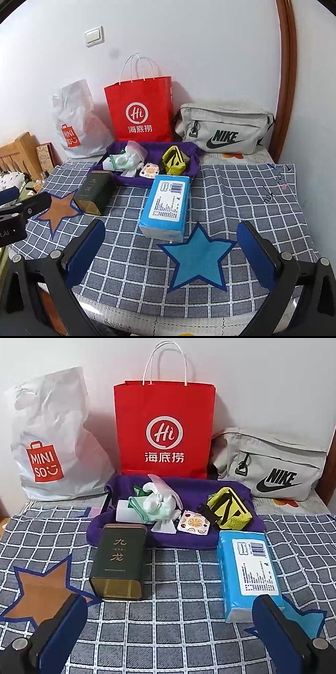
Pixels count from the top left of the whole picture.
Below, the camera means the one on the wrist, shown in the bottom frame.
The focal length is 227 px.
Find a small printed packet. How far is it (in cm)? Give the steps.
Location: (194, 523)
Edges: (179, 519), (209, 527)
Size in the image = sqrt((209 - 179)^2 + (527 - 519)^2) = 31 px
True size: about 6.8 cm
Distance = focal length * true size / size in the image = 227 * 6.8 / 31 = 49.8 cm
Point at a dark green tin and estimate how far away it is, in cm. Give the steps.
Location: (120, 561)
Edges: (93, 559), (144, 563)
Size in the image = sqrt((144 - 93)^2 + (563 - 559)^2) = 51 px
True size: about 8.0 cm
Distance = focal length * true size / size in the image = 227 * 8.0 / 51 = 35.6 cm
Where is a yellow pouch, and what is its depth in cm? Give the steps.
Location: (227, 509)
Edges: (212, 524), (241, 500)
Size in the image = sqrt((241 - 212)^2 + (524 - 500)^2) = 38 px
True size: about 8.2 cm
Distance = focal length * true size / size in the image = 227 * 8.2 / 38 = 49.0 cm
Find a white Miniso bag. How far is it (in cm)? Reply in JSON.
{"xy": [52, 441], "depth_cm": 40.1}
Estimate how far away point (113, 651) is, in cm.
29.2
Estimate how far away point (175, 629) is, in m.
0.33
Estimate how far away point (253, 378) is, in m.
0.49
